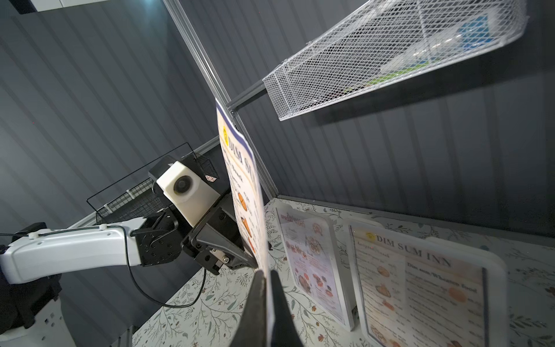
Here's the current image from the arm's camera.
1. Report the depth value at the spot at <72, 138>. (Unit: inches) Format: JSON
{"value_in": 23.7}
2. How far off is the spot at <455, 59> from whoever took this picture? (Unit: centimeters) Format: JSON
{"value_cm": 23.7}
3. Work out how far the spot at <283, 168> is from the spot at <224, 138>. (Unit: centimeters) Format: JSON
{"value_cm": 72.0}
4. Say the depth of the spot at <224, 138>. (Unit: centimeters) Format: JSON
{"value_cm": 15.2}
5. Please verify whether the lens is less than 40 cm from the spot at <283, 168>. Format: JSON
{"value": false}
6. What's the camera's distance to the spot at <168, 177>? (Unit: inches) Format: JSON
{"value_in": 8.1}
